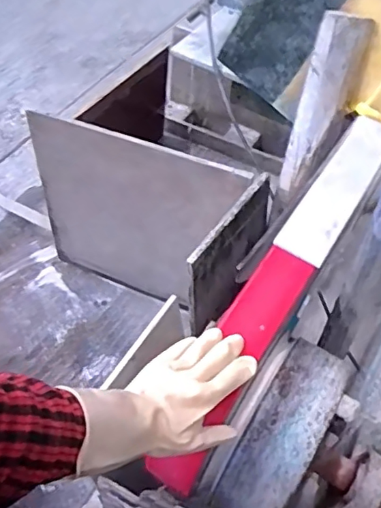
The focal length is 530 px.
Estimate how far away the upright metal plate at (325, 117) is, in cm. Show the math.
Opposite edges: (340, 12), (285, 202)
Physical size ≈ 38.1 cm
Size in the image = √((340 − 285)² + (202 − 12)²) = 198 px
Depth = focal length × physical size / size in the image = 530 × 38.1 / 198 = 102.0 cm
